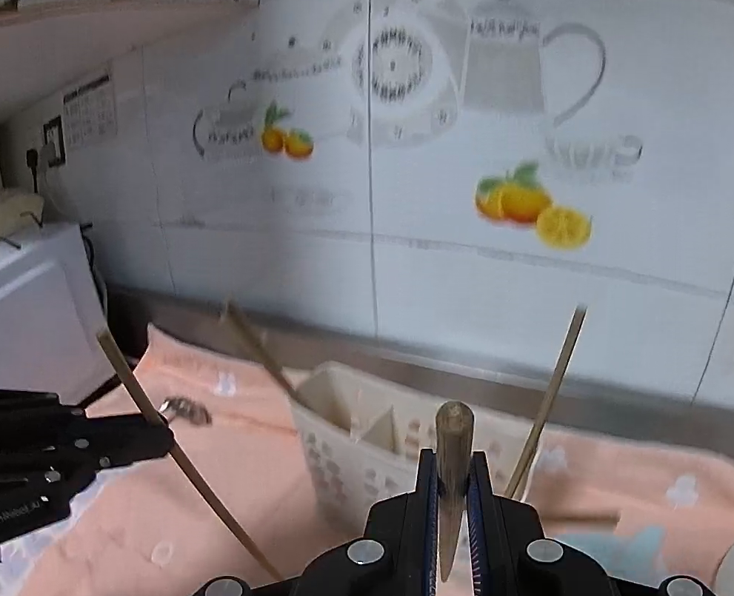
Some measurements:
Query: Now determine: pixel (600, 332) or pixel (586, 564), which is farther from the camera? Answer in a sentence.
Result: Pixel (600, 332) is further.
Query: how far away is pixel (73, 444) from the camera in this shot
Roughly is fine. Tell me briefly.
Result: 17 centimeters or so.
Query: Report the depth value at pixel (724, 581). Roughly is fine. Tell me briefly.
Result: About 24 centimeters from the camera.
Query: Give the depth of pixel (384, 234) relative to the camera. Roughly is fine. Tell me briefly.
Result: Maybe 43 centimeters.
Query: Tell me the distance between the camera and pixel (206, 64). Roughly is fine. Tell me briefly.
Result: About 44 centimeters.
Query: does pixel (238, 239) sit further than 20 centimeters away from the lens
Result: yes
Query: how far pixel (600, 332) from pixel (206, 64)
Roughly is fine. Tell me briefly.
Result: Approximately 50 centimeters.
Query: Can you measure pixel (384, 234) to pixel (586, 564)? Roughly is fine. Tell me briefly.
Result: Approximately 38 centimeters.
